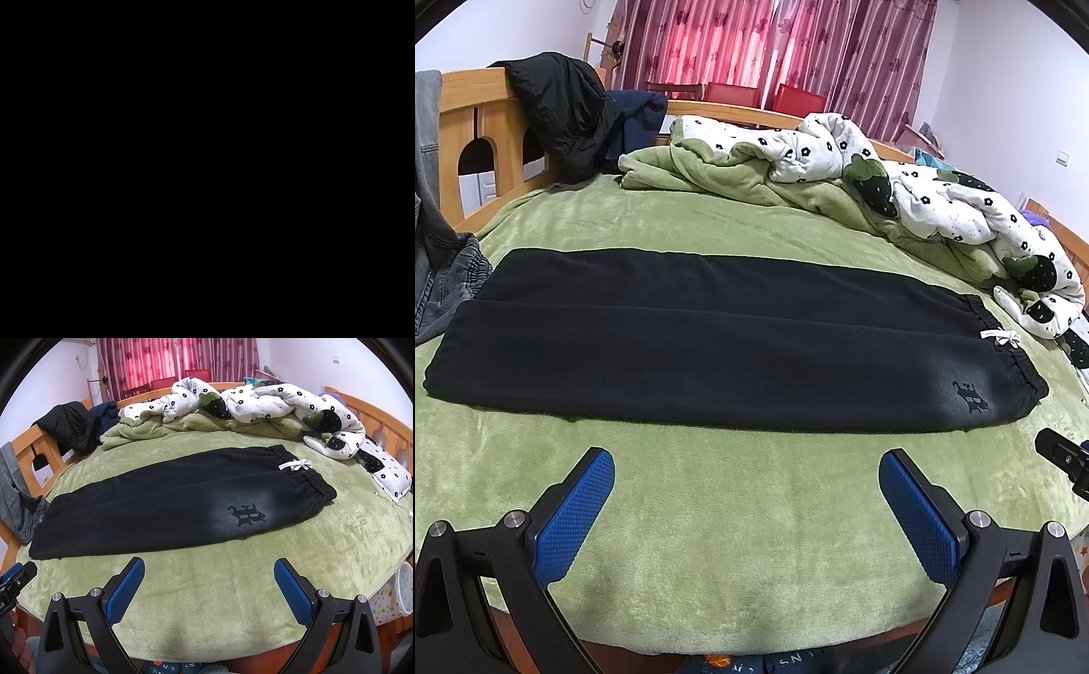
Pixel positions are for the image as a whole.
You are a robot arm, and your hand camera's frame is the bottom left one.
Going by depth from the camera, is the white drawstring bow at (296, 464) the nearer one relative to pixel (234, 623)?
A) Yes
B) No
B) No
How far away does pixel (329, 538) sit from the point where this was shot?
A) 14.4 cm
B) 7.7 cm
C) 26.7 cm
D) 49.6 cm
C) 26.7 cm
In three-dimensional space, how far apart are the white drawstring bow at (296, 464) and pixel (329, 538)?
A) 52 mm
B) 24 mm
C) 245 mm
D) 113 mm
C) 245 mm
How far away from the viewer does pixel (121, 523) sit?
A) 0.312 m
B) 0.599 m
A) 0.312 m
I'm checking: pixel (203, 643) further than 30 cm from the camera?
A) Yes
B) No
B) No
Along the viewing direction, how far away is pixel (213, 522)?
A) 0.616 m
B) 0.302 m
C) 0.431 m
B) 0.302 m
